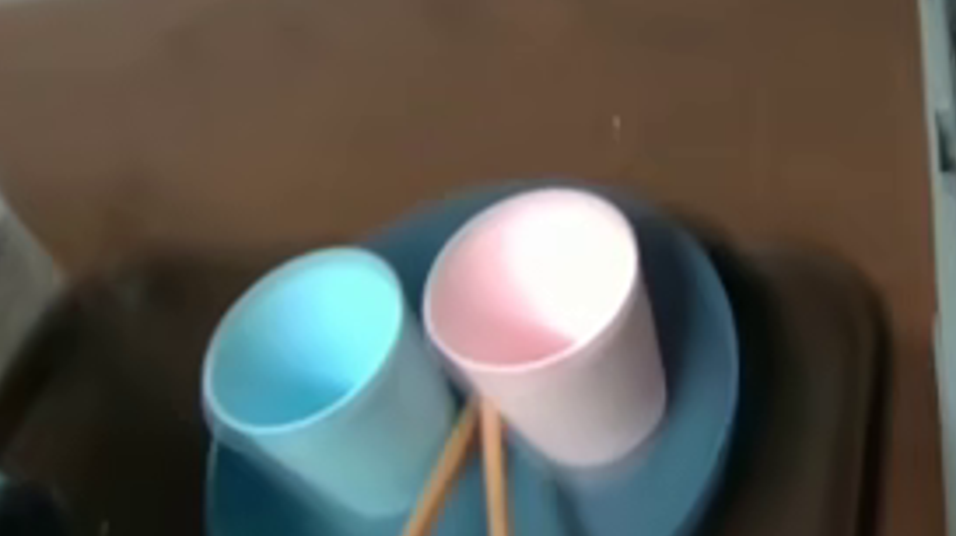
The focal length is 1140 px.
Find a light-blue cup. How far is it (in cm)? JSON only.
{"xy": [337, 439], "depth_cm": 37.6}
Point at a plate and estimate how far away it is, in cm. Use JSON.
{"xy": [600, 520], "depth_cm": 40.6}
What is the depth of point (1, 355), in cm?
54.7
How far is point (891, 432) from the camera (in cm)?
40.2
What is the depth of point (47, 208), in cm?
65.7
